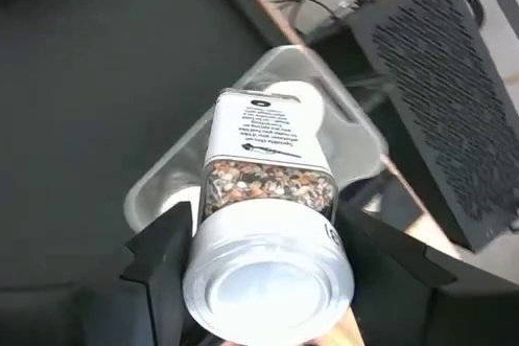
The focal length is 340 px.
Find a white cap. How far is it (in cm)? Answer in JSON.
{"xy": [269, 286], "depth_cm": 8.6}
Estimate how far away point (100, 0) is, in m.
0.309
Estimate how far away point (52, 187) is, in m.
0.325
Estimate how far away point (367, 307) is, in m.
0.083
